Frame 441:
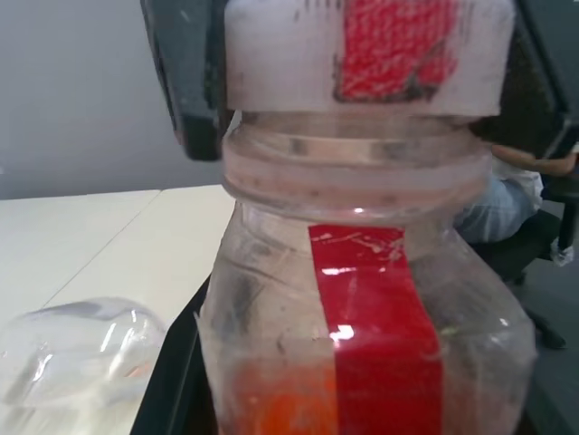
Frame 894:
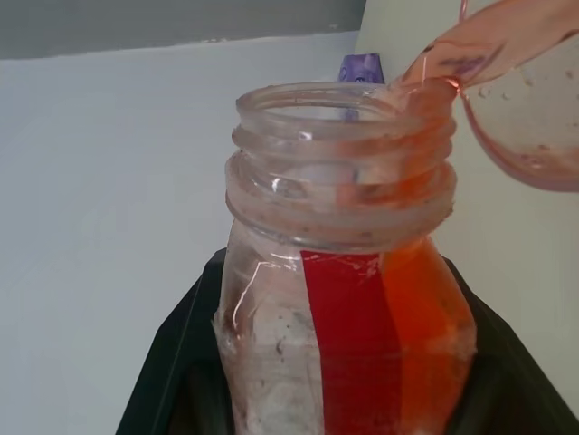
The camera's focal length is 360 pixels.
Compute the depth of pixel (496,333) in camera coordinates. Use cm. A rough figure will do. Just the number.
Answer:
7
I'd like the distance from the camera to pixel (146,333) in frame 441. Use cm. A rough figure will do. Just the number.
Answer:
28
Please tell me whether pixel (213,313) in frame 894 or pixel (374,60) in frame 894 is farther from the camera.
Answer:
pixel (374,60) in frame 894
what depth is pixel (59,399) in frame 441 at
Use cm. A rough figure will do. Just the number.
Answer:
24
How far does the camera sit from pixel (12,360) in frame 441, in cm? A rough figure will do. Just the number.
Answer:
27
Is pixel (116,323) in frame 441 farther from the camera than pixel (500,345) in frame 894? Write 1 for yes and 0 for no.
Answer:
1
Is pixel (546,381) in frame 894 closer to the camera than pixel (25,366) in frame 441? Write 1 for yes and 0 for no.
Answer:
1
